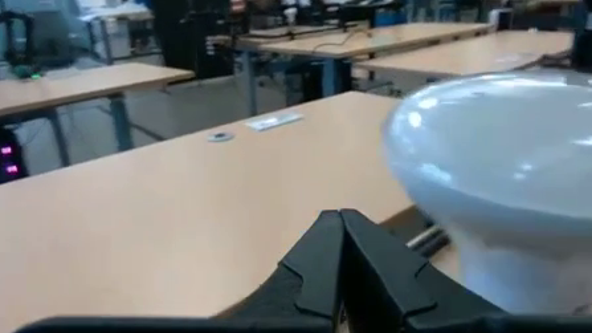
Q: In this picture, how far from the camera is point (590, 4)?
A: 0.214 m.
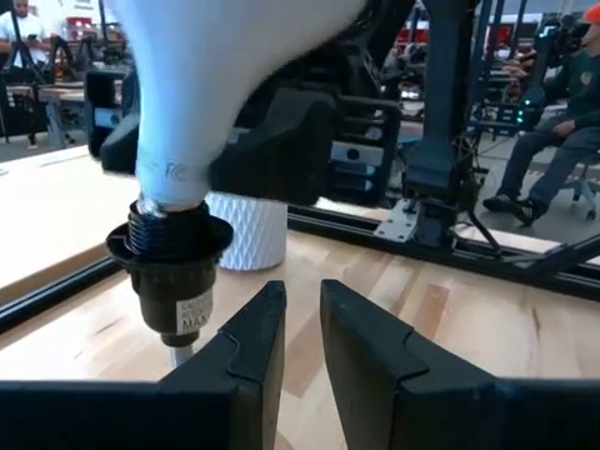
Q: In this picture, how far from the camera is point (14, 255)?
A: 0.605 m.
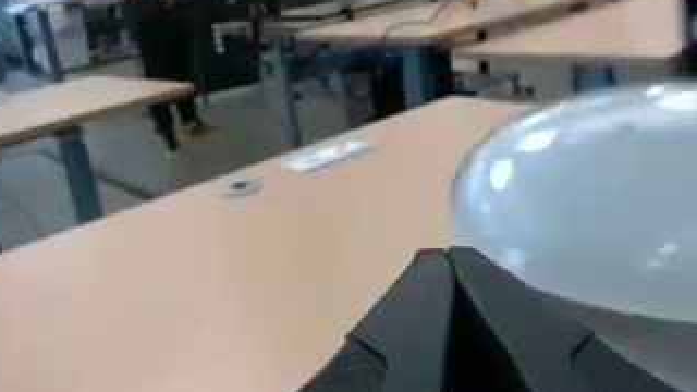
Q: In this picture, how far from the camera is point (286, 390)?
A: 0.649 m.
